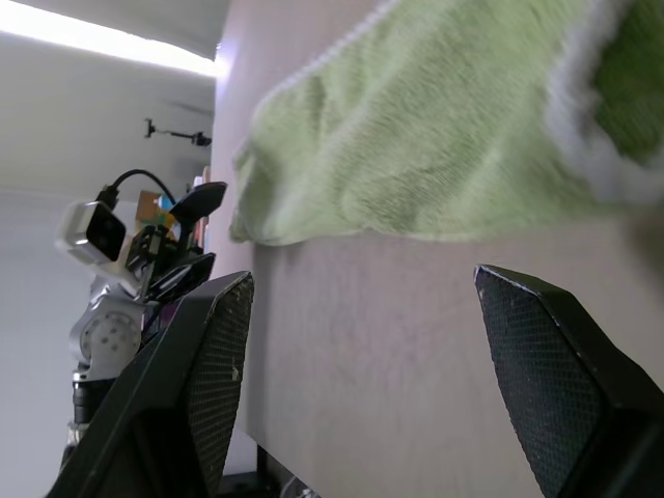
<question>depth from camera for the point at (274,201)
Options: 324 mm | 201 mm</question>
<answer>324 mm</answer>
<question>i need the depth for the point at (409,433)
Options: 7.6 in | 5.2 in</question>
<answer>7.6 in</answer>
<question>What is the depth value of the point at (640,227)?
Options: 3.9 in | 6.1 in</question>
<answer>3.9 in</answer>
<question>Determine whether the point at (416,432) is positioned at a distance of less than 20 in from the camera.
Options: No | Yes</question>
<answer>Yes</answer>
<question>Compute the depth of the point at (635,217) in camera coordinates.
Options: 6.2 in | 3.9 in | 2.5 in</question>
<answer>3.9 in</answer>
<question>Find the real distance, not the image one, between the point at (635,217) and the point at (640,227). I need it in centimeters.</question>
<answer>0.3 cm.</answer>
